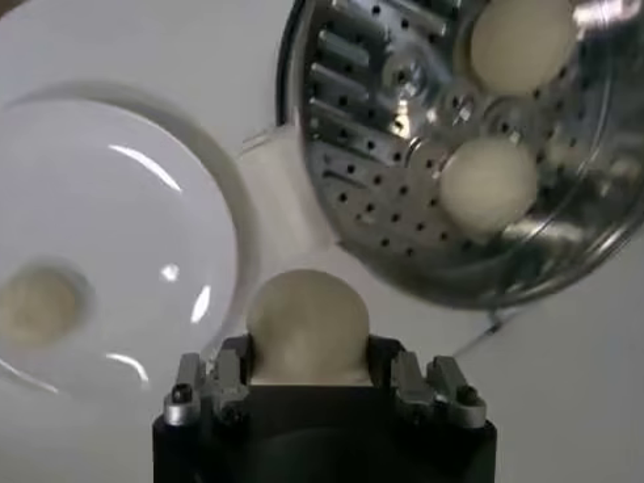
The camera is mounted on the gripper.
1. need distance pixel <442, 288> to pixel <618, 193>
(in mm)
Approx. 155 millimeters.
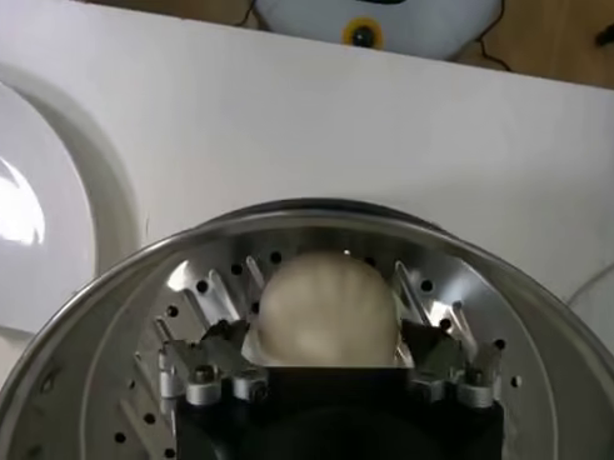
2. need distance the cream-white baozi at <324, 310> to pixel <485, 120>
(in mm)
Approx. 251 millimeters.
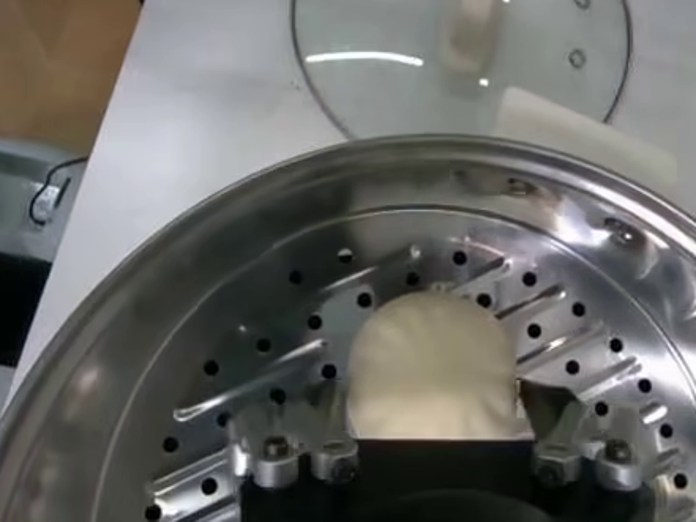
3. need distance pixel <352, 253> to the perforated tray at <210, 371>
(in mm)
Approx. 83 millimeters.
